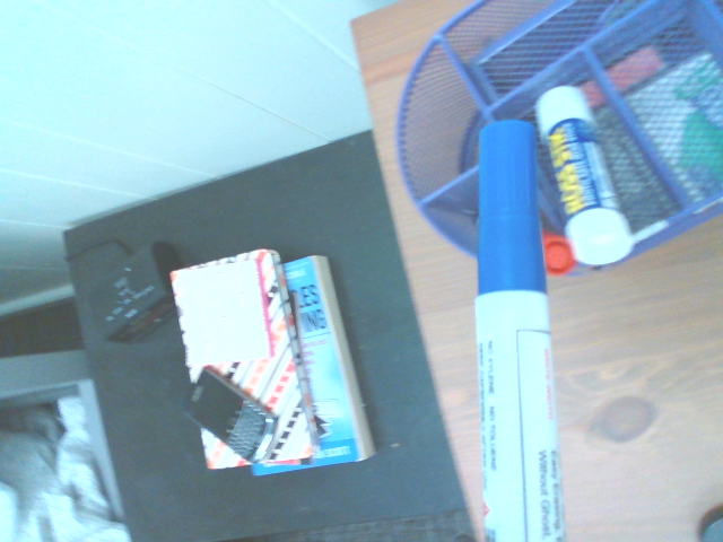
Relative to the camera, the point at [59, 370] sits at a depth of 0.839 m.
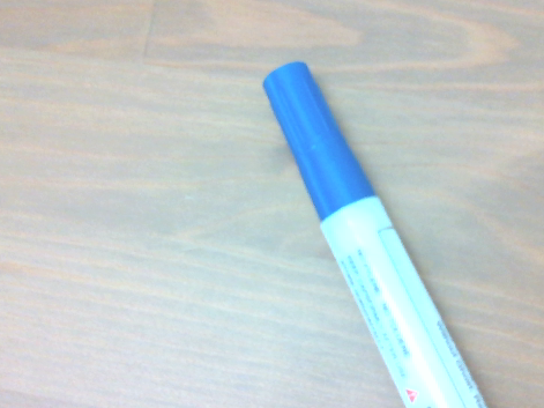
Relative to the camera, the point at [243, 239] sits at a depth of 0.183 m.
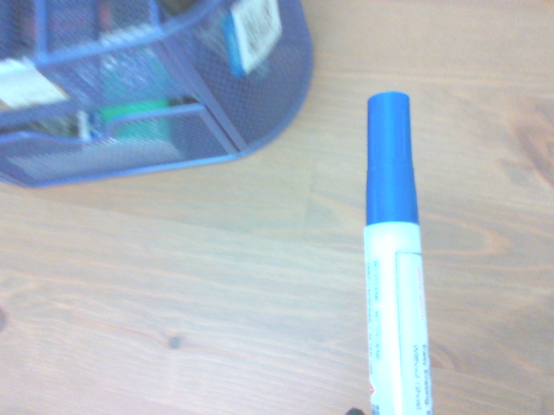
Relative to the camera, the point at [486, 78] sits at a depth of 0.276 m.
